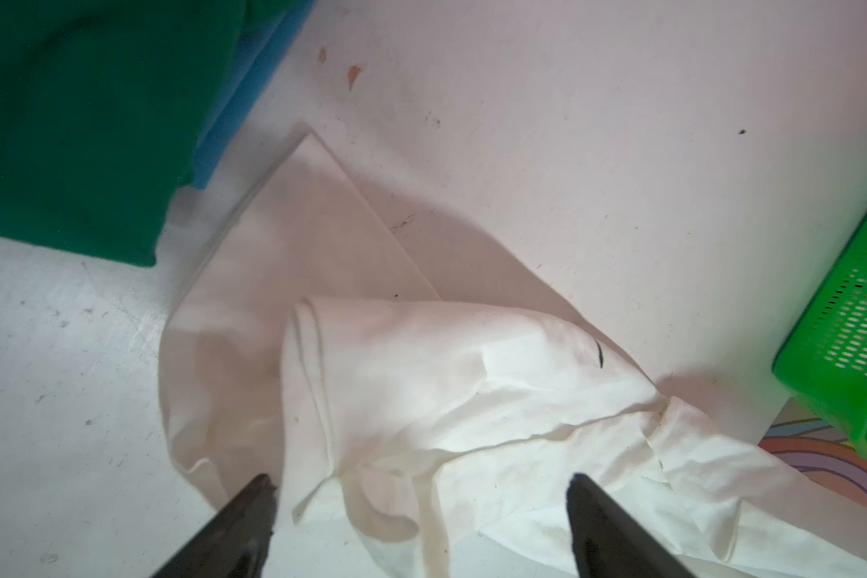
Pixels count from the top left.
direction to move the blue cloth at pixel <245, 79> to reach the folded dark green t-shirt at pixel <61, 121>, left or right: left
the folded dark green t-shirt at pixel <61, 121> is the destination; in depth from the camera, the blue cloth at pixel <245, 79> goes closer
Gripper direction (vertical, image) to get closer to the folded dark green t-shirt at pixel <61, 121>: up.
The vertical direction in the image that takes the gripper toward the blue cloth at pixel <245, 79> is up.
